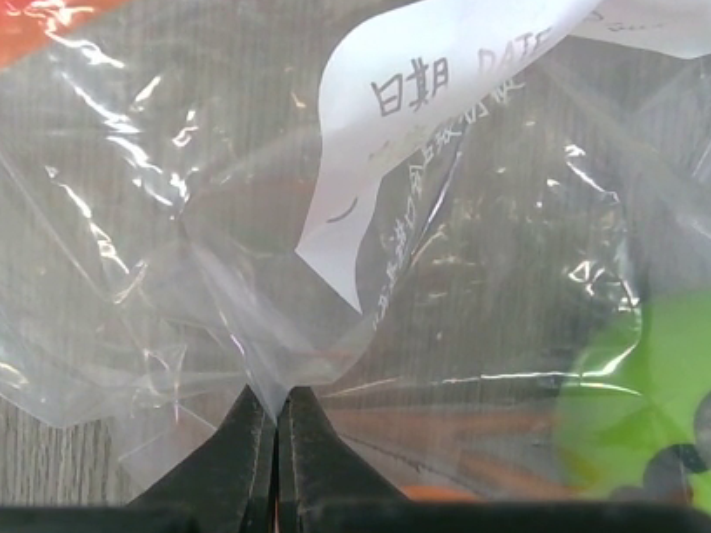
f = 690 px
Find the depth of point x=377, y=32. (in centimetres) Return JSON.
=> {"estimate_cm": 9.3}
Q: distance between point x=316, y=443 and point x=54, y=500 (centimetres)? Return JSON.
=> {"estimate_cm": 13.2}
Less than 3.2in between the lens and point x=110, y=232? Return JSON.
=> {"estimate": false}
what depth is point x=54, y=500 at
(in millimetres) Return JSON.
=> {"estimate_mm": 194}
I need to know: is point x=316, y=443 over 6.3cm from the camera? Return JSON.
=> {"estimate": true}
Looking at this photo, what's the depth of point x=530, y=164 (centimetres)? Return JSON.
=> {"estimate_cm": 21.0}
